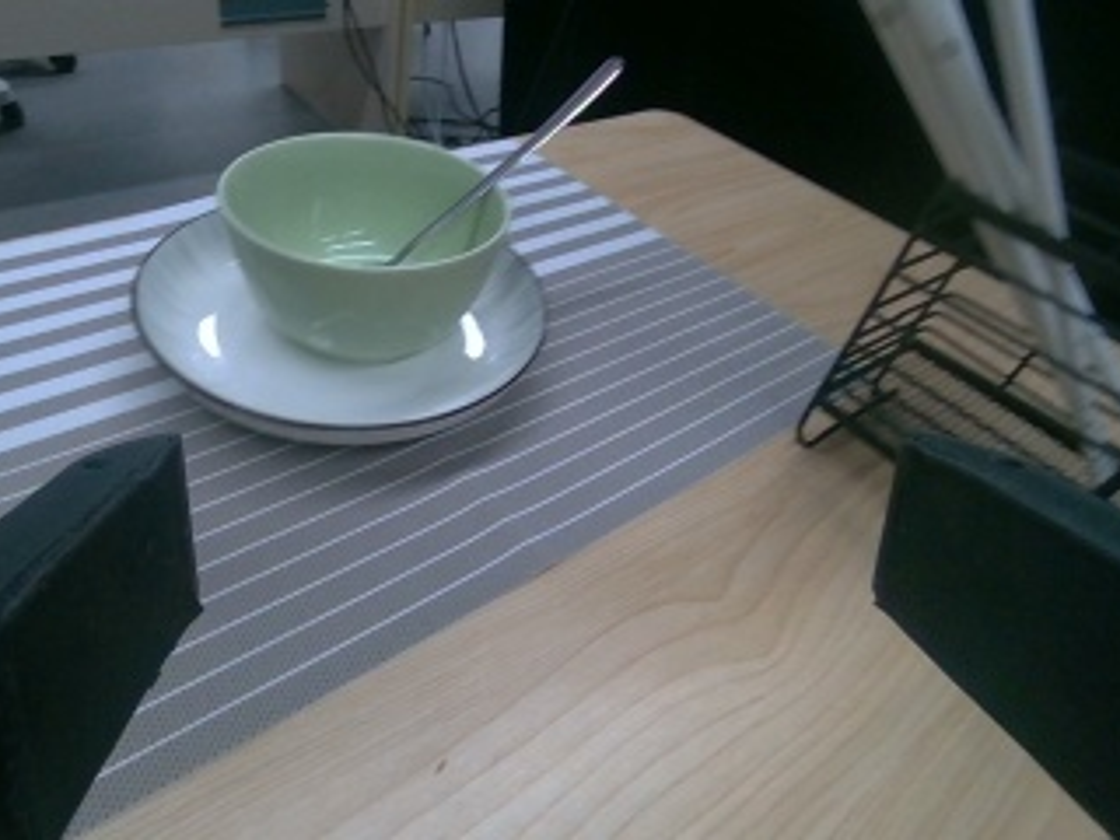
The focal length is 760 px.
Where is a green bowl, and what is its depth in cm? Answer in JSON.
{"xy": [330, 197], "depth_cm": 36.2}
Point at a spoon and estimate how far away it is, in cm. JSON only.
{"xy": [607, 71], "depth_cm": 32.3}
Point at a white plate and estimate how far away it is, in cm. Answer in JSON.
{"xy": [299, 393], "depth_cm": 31.9}
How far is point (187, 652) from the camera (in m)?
0.238
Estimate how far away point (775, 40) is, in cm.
117.6
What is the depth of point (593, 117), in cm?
147.4
